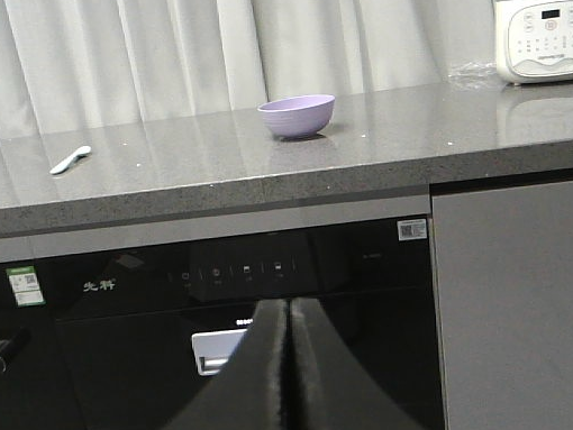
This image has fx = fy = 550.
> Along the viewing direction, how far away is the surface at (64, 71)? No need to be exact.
That's 55 in.
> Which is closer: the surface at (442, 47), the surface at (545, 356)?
I'd say the surface at (545, 356).
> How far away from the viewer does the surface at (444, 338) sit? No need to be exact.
The depth is 33 in.
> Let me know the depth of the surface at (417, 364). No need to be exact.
It's 34 in away.
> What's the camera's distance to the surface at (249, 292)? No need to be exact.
About 33 in.
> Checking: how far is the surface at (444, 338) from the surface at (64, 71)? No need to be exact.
About 44 in apart.
